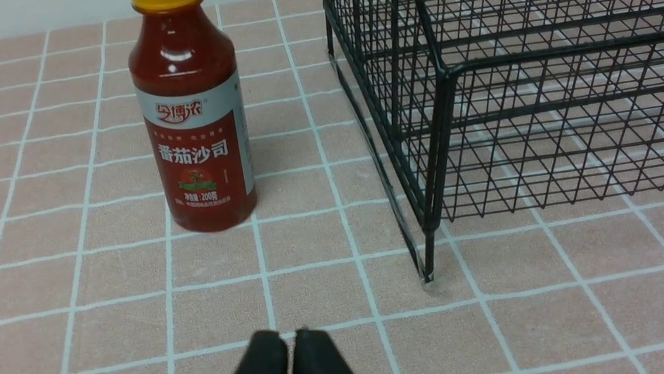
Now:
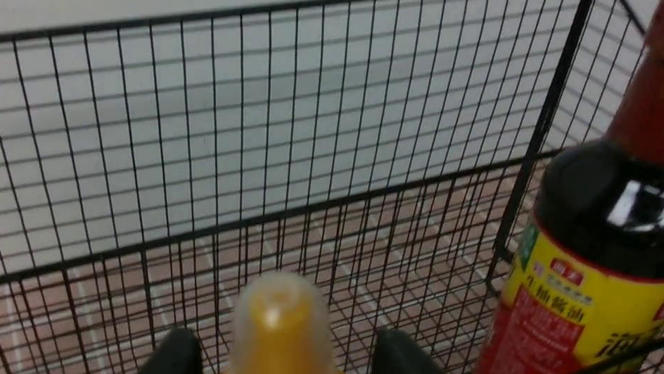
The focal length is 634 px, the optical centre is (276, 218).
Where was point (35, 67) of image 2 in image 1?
out of view
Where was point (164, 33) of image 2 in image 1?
out of view
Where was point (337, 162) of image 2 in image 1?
out of view
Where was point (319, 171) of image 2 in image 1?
out of view
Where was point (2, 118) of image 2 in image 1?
out of view
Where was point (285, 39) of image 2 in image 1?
out of view
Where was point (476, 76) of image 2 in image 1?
out of view
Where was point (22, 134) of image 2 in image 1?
out of view
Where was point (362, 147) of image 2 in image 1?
out of view
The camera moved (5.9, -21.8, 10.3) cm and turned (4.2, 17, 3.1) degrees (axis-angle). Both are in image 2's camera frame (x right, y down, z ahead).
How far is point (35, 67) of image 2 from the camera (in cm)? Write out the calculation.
Same point in image 1: out of view, so can't triangulate
Estimated depth: about 35.3 cm
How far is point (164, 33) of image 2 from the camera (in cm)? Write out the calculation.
Same point in image 1: out of view, so can't triangulate
Estimated depth: about 36.6 cm
